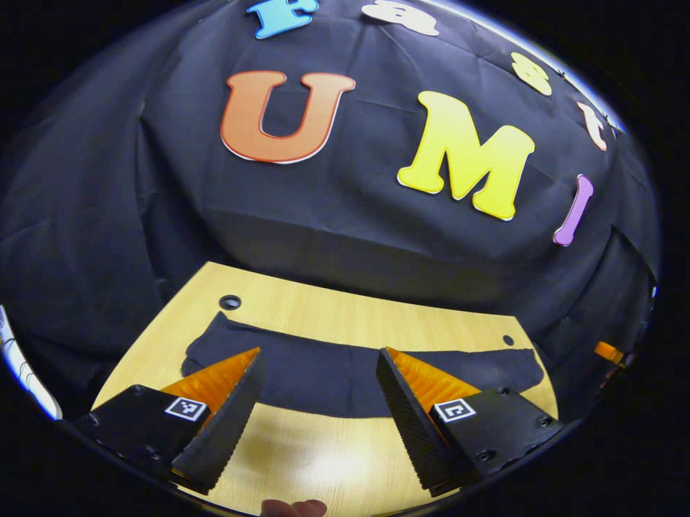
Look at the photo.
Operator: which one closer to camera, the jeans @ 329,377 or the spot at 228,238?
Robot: The jeans @ 329,377.
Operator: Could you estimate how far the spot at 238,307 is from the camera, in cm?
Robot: Approximately 50 centimeters.
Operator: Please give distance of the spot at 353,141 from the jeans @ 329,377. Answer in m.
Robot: Approximately 0.56 meters.
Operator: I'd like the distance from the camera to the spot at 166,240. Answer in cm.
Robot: Approximately 56 centimeters.
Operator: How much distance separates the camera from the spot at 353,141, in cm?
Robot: Approximately 45 centimeters.
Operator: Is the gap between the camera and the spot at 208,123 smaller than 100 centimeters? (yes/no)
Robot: Yes.
